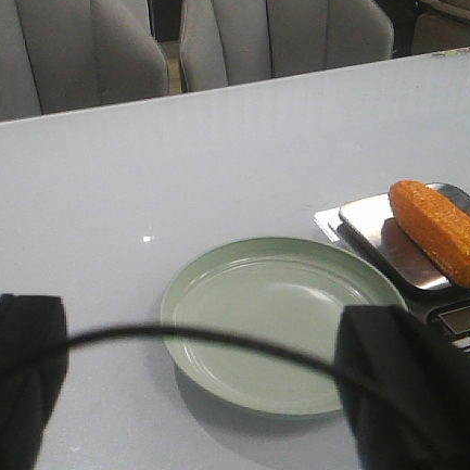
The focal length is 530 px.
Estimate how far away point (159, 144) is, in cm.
77.0
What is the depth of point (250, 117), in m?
0.832
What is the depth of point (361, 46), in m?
1.186
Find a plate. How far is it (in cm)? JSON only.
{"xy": [281, 290], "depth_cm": 48.2}
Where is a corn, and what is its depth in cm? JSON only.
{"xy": [469, 254], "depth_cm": 41.5}
